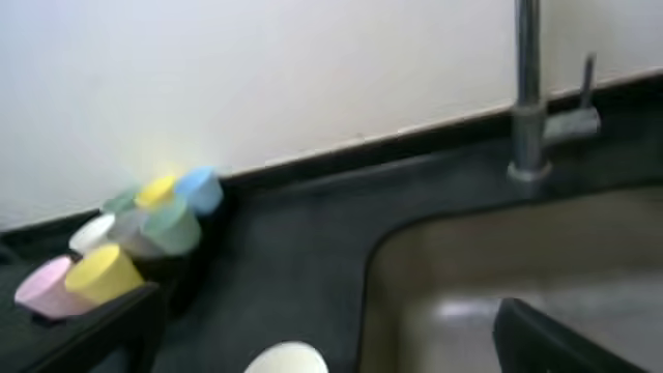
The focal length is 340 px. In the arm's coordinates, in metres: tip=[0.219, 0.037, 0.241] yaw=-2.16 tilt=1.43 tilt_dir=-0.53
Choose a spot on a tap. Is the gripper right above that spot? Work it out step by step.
Tap: at (542, 131)
Where the gripper would land: below the picture
Gap right in the picture ≈ 0.190 m
Gap up in the picture ≈ 0.304 m
Picture right, in the arm's axes = (cos(yaw), sin(yaw)) = (cos(-2.16), sin(-2.16)) = (-0.556, -0.831)
Picture up, in the arm's axes = (-sin(yaw), cos(yaw)) = (0.831, -0.556)
Move = gap right × picture right + gap up × picture up = 0.190 × (-0.556, -0.831) + 0.304 × (0.831, -0.556) = (0.147, -0.327) m
Goal = tip + move = (0.219, 0.037) + (0.147, -0.327) = (0.366, -0.290) m
Distance to move = √(0.147² + (-0.327)²) = 0.359 m
Lined up (within 0.02 m)? 0.359 ≥ 0.02, so no
